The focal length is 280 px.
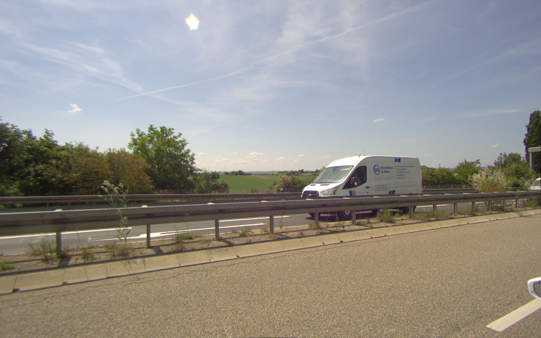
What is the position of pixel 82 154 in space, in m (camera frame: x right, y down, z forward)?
(-11.30, -0.92, 16.47)

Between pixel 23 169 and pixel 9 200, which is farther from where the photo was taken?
pixel 23 169

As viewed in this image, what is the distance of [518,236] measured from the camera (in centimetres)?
688

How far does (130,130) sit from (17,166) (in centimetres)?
1499

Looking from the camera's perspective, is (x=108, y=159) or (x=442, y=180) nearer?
(x=108, y=159)

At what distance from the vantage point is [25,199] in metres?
13.4

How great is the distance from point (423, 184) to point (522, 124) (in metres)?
51.8

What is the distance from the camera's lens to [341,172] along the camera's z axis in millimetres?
12660

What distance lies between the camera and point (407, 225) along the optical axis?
25.2 feet

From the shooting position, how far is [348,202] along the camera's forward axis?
7328mm

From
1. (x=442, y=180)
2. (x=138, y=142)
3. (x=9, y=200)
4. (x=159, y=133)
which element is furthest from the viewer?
(x=442, y=180)

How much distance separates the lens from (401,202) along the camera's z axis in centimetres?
841

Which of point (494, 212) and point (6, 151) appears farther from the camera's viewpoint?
point (6, 151)

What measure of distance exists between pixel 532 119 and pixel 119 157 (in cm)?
6195

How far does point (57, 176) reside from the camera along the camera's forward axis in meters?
16.3

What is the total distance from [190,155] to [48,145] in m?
18.4

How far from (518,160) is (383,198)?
160ft

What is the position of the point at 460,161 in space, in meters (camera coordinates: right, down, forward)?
(34.16, -1.60, 50.42)

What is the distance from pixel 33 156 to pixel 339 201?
18660mm

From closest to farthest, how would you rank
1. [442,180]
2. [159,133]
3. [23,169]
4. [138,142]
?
[23,169], [138,142], [159,133], [442,180]

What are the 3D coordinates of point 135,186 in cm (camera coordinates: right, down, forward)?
(-916, 98, 1848)

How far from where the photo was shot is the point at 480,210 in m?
10.7

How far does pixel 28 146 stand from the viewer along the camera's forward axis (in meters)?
16.6
